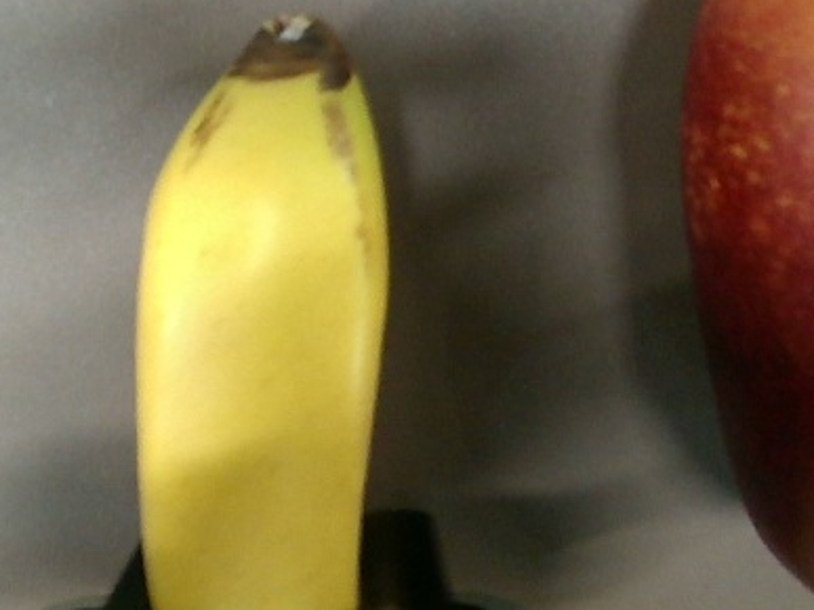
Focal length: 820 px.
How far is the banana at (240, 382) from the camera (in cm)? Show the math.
Real span ≈ 3.1 cm
Opposite edges: (137, 383), (374, 381)
Apparent span = √((374 - 137)² + (383 - 381)²) = 237 px
Distance = focal length · real span / apparent span = 820 · 3.1 / 237 = 10.7 cm
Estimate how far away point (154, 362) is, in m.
0.104
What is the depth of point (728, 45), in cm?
9.9
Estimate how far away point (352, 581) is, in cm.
11.6
